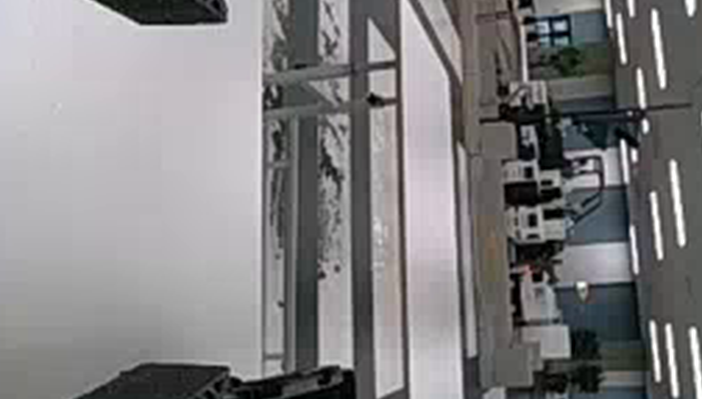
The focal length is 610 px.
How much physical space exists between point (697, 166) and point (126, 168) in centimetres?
704.3

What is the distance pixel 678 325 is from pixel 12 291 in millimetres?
8934

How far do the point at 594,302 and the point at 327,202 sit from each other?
788.0 cm

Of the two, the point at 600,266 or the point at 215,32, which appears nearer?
the point at 215,32

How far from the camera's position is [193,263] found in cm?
62.1

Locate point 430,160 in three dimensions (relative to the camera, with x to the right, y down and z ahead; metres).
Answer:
(0.223, -0.109, 1.674)

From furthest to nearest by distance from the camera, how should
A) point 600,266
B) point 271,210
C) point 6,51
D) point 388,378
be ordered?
point 600,266 > point 388,378 > point 271,210 > point 6,51

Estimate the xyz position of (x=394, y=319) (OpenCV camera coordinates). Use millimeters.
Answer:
(271, 731, 3715)

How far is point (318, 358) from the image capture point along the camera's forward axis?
2.67 m

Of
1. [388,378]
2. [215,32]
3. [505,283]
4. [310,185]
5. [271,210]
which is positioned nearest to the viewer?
[215,32]

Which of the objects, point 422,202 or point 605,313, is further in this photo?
point 605,313

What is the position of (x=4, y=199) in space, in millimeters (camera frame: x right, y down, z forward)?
(-225, 0, 439)

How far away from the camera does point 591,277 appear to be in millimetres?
9371

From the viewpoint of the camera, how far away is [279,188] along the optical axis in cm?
233.5

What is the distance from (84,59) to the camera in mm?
515

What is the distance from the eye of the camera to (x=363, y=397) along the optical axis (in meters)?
3.10

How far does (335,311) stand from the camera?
288.2 cm

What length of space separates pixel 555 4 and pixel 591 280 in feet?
14.51

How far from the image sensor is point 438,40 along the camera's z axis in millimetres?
5559

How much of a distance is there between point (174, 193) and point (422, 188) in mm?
1013

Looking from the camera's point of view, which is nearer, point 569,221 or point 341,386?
point 341,386

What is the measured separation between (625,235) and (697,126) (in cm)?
330.7

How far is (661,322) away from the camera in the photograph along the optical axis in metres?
8.25
